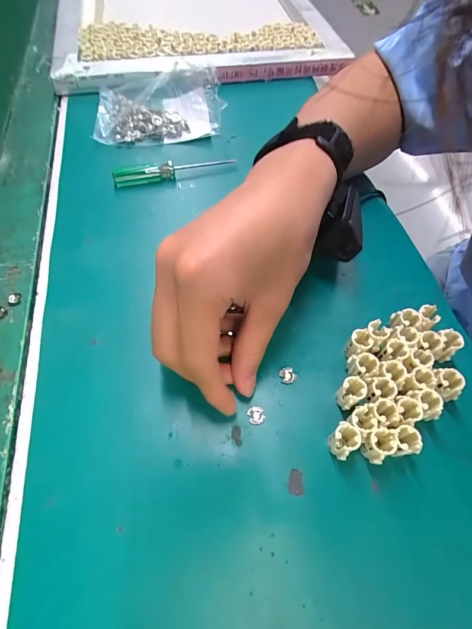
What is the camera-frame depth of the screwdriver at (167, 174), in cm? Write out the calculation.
Opposite edges: (113, 179), (236, 161)
Actual span parallel to the image plane ~ 11.9 cm
Apparent span = sqrt((236 - 113)**2 + (179 - 161)**2) = 124 px
Focal length ~ 340 px
Depth = focal length * actual span / apparent span = 340 * 11.9 / 124 = 32.6 cm
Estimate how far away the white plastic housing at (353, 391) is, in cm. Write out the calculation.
Opposite edges: (349, 376), (349, 410)
Actual span parallel to the image plane ~ 2.1 cm
Apparent span = 410 - 376 = 34 px
Depth = focal length * actual span / apparent span = 340 * 2.1 / 34 = 21.0 cm
